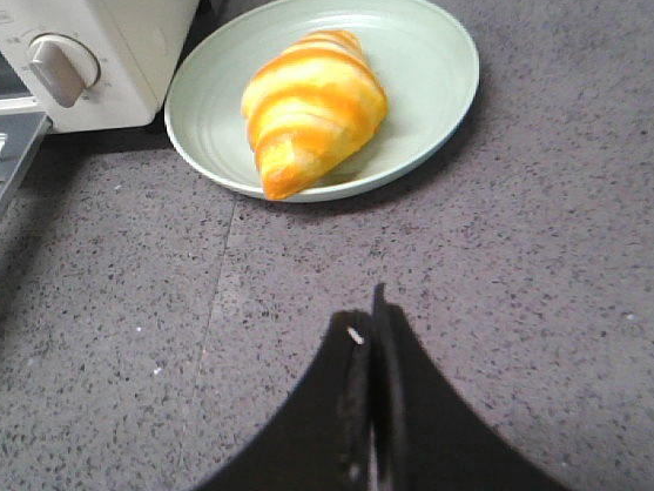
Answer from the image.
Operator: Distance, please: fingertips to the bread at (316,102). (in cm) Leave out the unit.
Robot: 20
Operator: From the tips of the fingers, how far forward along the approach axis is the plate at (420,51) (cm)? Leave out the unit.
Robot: 30
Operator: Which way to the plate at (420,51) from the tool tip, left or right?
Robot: right
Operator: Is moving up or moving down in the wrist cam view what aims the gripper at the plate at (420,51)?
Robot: up
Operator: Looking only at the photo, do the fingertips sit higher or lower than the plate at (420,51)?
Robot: lower
